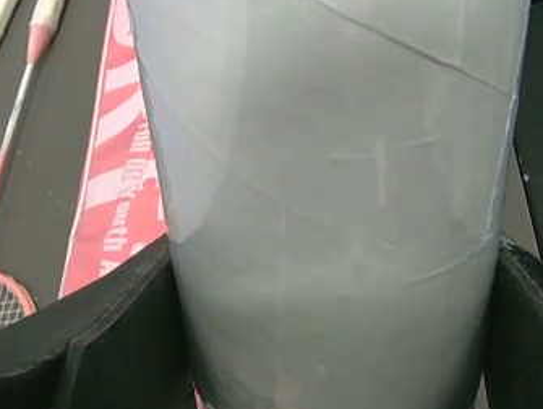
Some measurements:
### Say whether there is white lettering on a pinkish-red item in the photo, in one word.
Yes

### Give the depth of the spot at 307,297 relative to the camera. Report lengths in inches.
3.7 in

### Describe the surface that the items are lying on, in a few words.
A flat dark grey surface

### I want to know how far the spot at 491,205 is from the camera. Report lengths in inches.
3.8 in

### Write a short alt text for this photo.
Grey object between black gripper fingers

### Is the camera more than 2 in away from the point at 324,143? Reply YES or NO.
YES

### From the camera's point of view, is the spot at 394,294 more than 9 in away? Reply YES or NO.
NO

